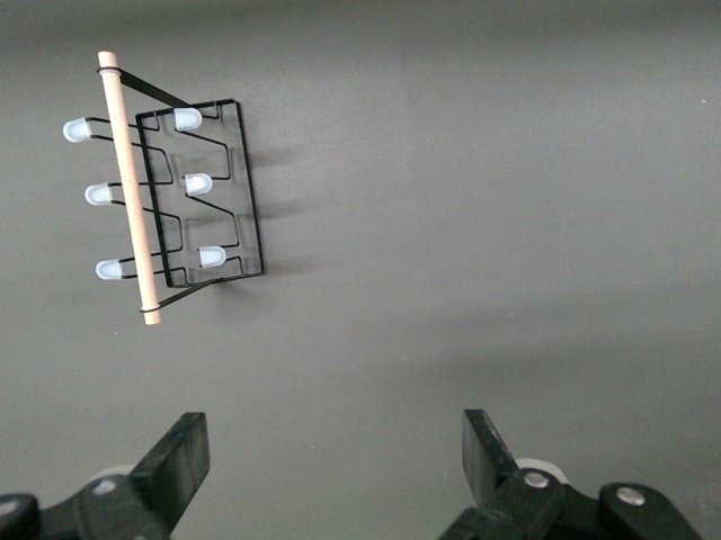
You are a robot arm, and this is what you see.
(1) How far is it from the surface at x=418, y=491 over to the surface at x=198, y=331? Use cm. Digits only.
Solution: 39
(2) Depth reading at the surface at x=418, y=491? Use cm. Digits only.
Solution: 63
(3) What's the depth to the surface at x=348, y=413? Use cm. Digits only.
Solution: 61
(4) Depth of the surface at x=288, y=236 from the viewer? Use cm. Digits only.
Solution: 58
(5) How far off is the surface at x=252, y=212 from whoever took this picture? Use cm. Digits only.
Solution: 57
